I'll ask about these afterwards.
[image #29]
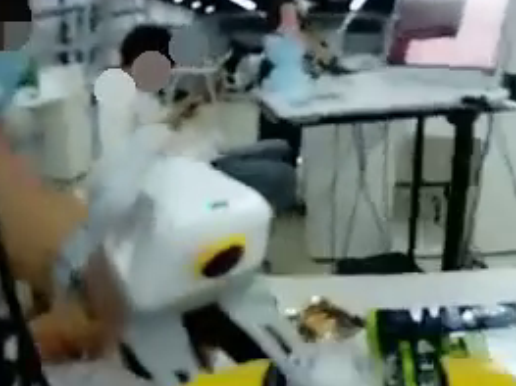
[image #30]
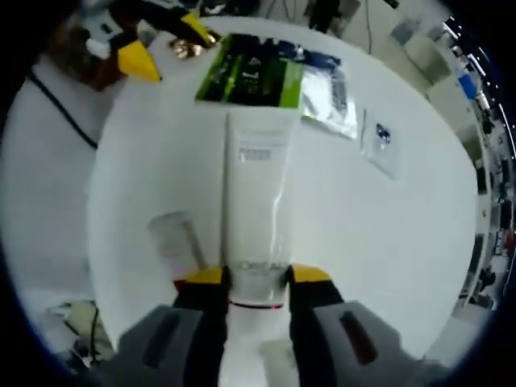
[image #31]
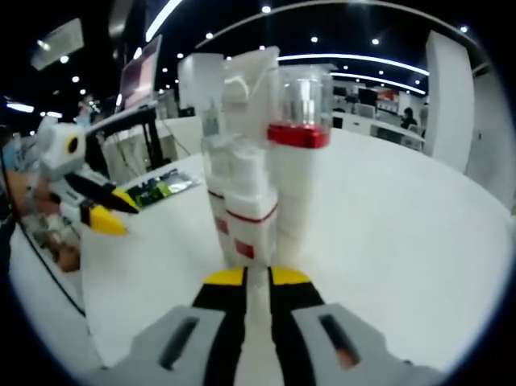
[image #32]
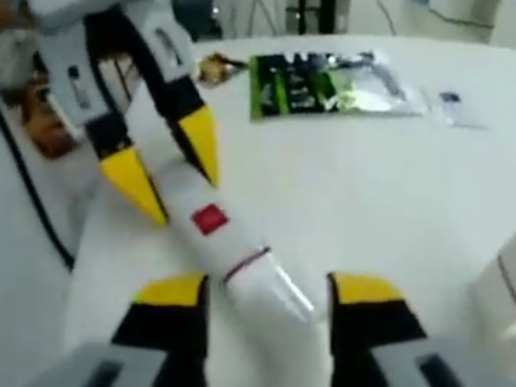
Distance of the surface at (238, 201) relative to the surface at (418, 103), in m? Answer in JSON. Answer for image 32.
{"estimate_m": 0.19}

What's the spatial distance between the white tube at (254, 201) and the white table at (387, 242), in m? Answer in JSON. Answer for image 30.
{"estimate_m": 0.16}

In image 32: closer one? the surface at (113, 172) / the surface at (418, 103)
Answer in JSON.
{"estimate": "surface at (113, 172)"}

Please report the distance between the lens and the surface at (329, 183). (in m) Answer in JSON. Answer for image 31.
{"estimate_m": 0.31}

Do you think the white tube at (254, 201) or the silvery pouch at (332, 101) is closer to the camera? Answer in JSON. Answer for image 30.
{"estimate": "white tube"}

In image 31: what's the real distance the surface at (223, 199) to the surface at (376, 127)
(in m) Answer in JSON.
{"estimate_m": 2.58}

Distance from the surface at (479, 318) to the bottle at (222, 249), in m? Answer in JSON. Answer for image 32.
{"estimate_m": 0.14}

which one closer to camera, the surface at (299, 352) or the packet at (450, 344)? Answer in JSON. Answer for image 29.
{"estimate": "surface at (299, 352)"}

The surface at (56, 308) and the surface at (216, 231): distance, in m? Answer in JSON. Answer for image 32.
{"estimate_m": 0.11}

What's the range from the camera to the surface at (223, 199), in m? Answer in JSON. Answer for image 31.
{"estimate_m": 0.10}

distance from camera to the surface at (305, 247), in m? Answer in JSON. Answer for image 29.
{"estimate_m": 2.06}

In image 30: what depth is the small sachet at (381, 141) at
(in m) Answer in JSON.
{"estimate_m": 0.15}

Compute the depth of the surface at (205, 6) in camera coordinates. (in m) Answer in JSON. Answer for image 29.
{"estimate_m": 5.09}

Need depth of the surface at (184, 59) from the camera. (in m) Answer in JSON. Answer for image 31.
{"estimate_m": 2.96}

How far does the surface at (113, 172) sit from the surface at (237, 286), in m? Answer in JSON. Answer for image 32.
{"estimate_m": 0.08}

